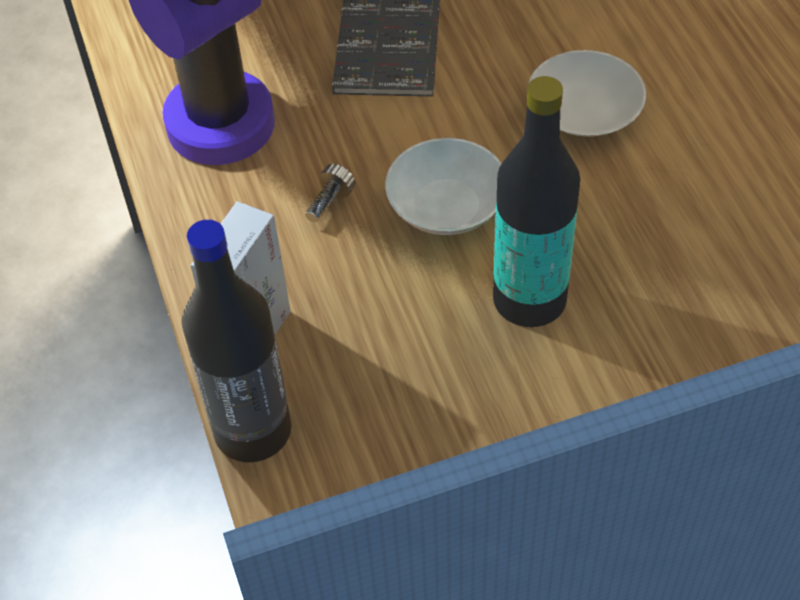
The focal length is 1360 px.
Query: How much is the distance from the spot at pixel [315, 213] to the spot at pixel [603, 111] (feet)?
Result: distance from the spot at pixel [315, 213] to the spot at pixel [603, 111] is roughly 1ft
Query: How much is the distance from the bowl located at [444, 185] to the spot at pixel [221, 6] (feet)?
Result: distance from the bowl located at [444, 185] to the spot at pixel [221, 6] is roughly 1ft
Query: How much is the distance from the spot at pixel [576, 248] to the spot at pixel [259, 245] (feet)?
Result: distance from the spot at pixel [576, 248] to the spot at pixel [259, 245] is roughly 1ft
